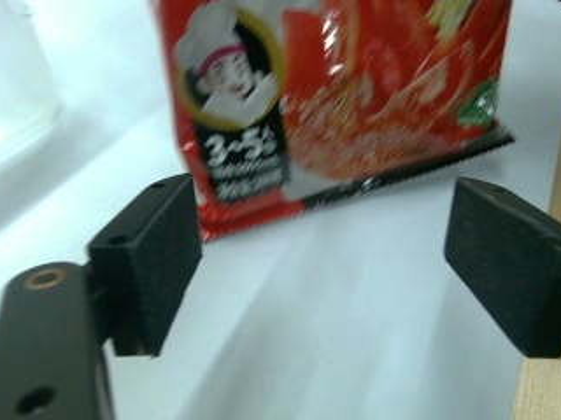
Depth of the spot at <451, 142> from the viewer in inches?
6.8in
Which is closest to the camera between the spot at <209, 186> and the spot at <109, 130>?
The spot at <209, 186>
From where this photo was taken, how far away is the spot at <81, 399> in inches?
1.9in
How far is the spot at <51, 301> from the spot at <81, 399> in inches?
1.0in
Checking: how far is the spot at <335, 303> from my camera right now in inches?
5.7in
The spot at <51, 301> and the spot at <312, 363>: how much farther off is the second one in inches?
2.6in
